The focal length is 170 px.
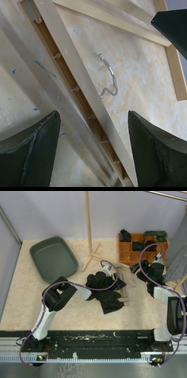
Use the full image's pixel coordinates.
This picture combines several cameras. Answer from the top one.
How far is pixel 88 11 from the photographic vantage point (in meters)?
0.201

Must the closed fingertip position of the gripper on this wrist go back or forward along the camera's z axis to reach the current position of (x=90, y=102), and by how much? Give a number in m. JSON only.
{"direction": "back", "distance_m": 0.023}

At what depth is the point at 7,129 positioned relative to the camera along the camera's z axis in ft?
0.405

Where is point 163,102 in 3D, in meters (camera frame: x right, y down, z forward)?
(0.136, 0.017, 0.327)

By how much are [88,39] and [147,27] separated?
12.6 cm

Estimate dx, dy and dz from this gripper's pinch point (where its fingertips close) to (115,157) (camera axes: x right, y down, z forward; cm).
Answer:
(2.0, 3.8, 0.1)

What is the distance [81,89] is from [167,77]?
303 millimetres

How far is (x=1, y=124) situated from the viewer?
0.121 m

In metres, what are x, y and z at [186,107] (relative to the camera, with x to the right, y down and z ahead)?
(0.231, 0.035, 0.418)

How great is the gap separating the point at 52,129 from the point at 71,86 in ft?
0.114

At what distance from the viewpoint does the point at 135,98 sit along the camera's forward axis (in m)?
0.257

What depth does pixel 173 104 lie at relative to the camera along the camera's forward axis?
362 millimetres

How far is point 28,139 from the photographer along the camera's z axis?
8.4cm

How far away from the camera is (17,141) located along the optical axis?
81mm

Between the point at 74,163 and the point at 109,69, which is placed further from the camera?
the point at 109,69

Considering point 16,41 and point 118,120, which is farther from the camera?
point 118,120

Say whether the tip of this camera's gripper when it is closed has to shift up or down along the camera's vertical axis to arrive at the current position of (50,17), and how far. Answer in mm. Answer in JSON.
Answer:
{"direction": "up", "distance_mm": 68}

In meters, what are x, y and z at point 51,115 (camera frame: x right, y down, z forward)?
(-0.032, 0.017, 0.129)

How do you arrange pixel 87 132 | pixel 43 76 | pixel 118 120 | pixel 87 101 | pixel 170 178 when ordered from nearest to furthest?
pixel 170 178 < pixel 87 101 < pixel 43 76 < pixel 87 132 < pixel 118 120

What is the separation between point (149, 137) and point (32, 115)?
94mm

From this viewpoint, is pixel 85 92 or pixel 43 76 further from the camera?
pixel 43 76

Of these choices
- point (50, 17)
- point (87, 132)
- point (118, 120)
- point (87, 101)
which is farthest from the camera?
point (118, 120)

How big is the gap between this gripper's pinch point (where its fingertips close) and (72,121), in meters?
0.028

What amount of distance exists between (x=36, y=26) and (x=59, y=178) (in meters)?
0.121

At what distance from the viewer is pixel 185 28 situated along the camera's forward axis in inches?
6.57

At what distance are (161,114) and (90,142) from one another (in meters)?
0.184

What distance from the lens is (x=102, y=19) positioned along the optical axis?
0.734 ft
